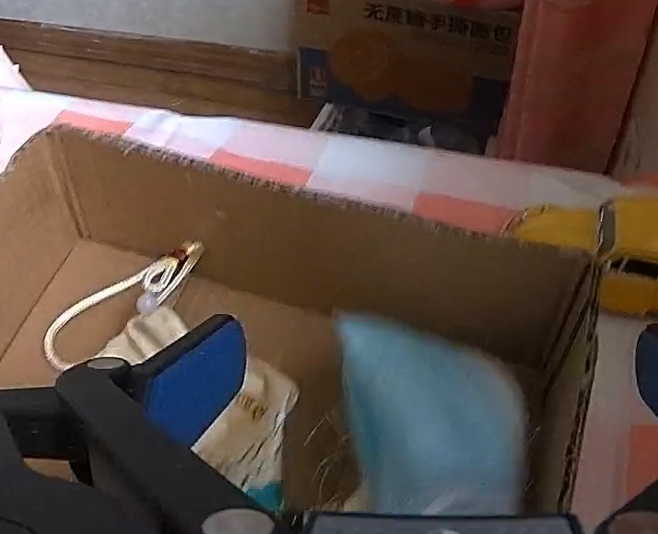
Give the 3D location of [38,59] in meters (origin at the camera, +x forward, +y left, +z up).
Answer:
(1.430, 0.684, 0.446)

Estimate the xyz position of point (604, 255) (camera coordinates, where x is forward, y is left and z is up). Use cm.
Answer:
(26.8, -11.3, 0.3)

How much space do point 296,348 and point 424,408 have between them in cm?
8.7

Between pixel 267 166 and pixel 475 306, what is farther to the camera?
pixel 267 166

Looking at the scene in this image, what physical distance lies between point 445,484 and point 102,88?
1338 millimetres

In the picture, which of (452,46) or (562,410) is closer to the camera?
(562,410)

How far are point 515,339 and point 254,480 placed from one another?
109 millimetres

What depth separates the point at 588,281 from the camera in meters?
0.21

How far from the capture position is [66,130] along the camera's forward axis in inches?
10.61

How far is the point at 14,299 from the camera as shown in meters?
0.27

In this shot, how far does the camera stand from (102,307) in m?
0.28

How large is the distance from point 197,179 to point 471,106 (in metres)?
0.77

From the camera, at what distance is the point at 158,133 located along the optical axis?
0.37 meters

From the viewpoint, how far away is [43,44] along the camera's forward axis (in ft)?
4.65

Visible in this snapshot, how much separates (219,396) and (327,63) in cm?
92.1

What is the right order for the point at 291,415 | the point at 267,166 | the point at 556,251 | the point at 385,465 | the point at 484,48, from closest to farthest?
the point at 385,465
the point at 556,251
the point at 291,415
the point at 267,166
the point at 484,48

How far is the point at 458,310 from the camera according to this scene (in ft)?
0.82

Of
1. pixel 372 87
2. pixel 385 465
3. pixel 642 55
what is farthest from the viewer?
pixel 372 87

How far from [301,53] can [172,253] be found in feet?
2.58

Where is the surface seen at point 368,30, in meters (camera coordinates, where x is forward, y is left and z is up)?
(0.922, -0.050, 0.329)

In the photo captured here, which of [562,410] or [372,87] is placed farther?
[372,87]

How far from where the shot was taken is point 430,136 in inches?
40.30

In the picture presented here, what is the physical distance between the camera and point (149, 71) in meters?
1.38
